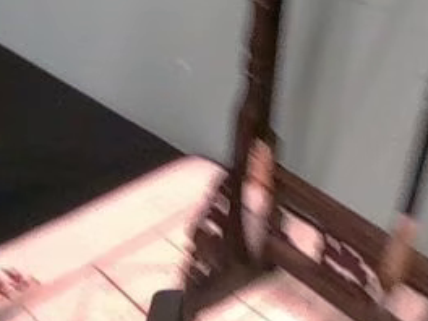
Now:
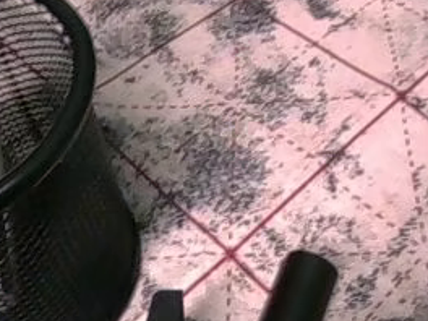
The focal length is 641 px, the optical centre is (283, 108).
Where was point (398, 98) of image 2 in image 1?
out of view
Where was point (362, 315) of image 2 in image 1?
out of view
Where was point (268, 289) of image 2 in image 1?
out of view
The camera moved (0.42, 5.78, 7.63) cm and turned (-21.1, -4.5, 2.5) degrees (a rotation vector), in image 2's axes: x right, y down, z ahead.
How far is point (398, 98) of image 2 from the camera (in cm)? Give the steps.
In image 1: out of view, so can't triangulate
Depth by eye ≈ 26.9 cm
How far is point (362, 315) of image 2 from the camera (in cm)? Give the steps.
In image 1: out of view, so can't triangulate
Depth by eye ≈ 21.0 cm
